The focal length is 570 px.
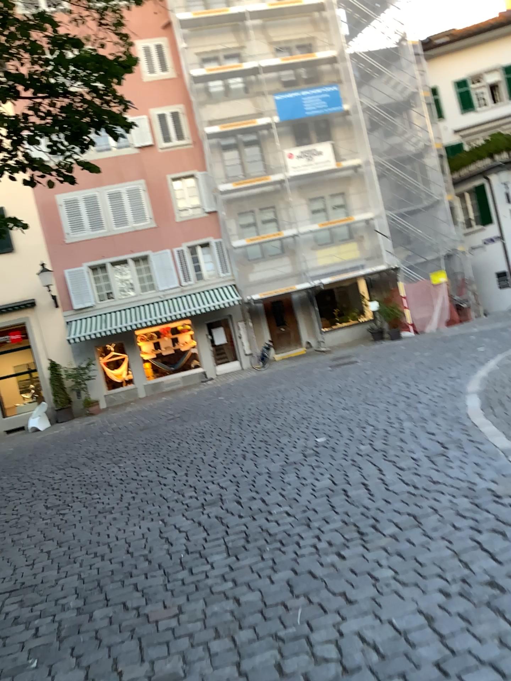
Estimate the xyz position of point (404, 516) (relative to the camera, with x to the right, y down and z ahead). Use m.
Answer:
(0.98, 1.19, 3.67)

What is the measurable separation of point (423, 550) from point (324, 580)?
57cm

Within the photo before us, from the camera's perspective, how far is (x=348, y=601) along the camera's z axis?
2756 millimetres

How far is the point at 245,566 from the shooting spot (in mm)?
3439

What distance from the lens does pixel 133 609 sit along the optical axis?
3158mm

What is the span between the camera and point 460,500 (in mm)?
3758

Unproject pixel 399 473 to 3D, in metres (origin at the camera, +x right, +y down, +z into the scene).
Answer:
(1.18, 1.14, 4.59)

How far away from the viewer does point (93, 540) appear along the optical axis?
4.52m

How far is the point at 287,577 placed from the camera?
3.16 metres

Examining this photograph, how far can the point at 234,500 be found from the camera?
15.9 ft

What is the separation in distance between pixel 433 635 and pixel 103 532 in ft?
10.1

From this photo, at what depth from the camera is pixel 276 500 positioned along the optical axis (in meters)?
4.59

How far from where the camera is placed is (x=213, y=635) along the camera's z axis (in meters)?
2.71

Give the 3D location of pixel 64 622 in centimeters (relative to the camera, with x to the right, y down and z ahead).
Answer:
(-105, 160, 313)
